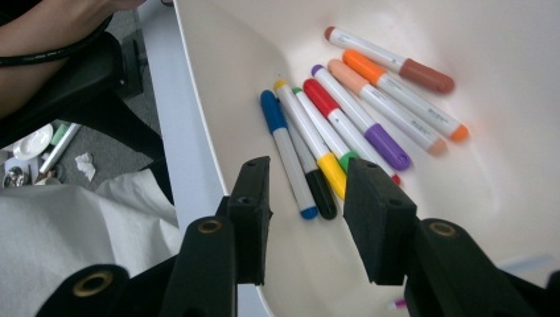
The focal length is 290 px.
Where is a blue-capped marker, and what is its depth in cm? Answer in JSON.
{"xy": [268, 102], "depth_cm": 27.5}
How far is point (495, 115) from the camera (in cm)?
22.6
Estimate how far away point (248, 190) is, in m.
0.082
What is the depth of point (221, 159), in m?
0.149
